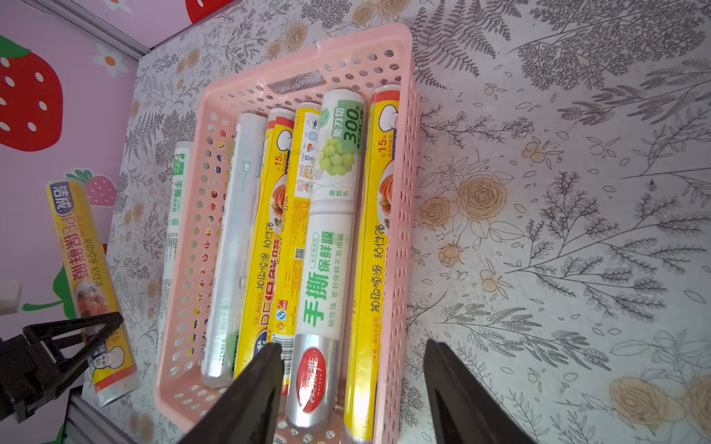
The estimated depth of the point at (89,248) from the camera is 31.4cm.
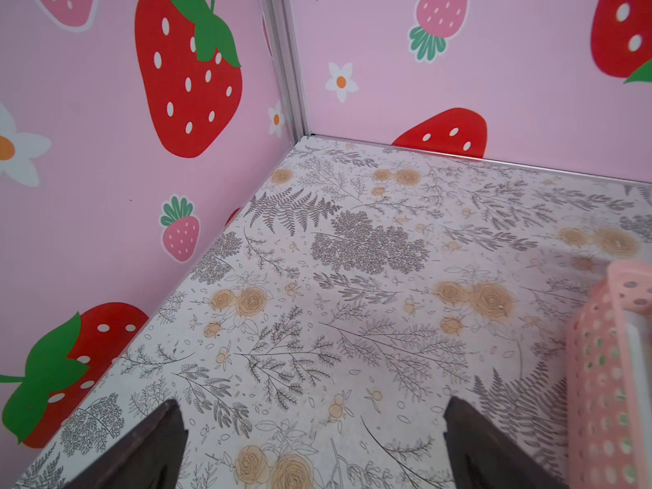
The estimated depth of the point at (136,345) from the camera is 31.9cm.
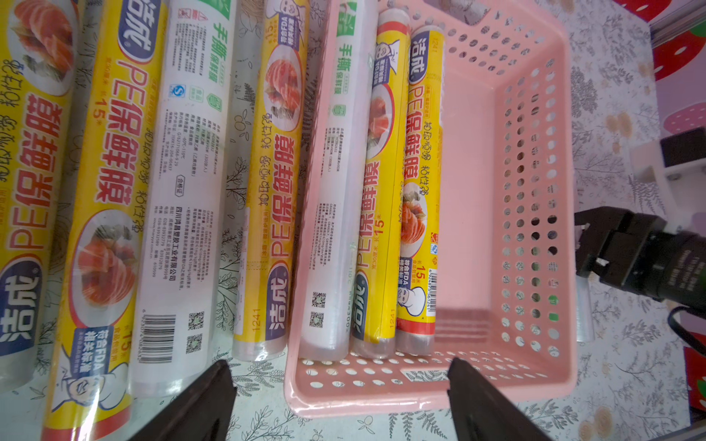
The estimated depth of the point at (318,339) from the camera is 17.9cm.
